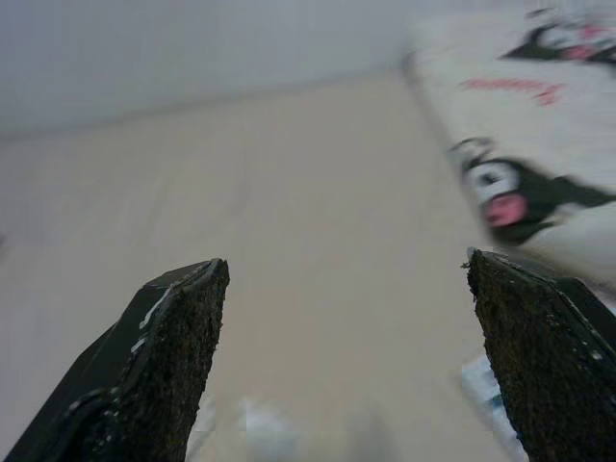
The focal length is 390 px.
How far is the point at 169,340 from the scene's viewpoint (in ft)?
0.226

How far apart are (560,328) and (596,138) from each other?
0.579m

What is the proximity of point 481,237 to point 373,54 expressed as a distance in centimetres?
54.7

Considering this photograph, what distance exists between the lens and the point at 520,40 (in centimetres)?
72.7

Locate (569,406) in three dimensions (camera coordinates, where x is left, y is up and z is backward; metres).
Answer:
(-0.042, -0.029, -0.064)

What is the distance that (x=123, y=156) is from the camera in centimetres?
79.6

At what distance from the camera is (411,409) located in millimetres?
360

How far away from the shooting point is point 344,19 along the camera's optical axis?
0.809 meters

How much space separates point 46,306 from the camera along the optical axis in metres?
0.515

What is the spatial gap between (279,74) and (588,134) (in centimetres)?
59.5

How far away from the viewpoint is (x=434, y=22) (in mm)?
814

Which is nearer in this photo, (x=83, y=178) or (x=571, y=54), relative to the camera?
(x=571, y=54)

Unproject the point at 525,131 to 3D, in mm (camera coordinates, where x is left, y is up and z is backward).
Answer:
(-302, 143, -553)

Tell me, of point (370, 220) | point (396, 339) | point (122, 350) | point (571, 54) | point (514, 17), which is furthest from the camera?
point (514, 17)

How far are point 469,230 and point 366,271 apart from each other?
139mm

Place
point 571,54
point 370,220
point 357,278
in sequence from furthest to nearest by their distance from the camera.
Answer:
point 571,54 > point 370,220 > point 357,278

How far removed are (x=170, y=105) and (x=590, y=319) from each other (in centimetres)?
94.4

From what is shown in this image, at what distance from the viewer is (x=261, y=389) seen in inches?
15.32

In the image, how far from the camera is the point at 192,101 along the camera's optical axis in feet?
2.888

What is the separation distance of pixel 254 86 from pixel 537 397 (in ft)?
2.921

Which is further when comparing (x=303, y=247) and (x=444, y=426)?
(x=303, y=247)

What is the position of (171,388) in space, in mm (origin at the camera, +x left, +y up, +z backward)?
(25, -28, -70)

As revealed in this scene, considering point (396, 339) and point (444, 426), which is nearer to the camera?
point (444, 426)
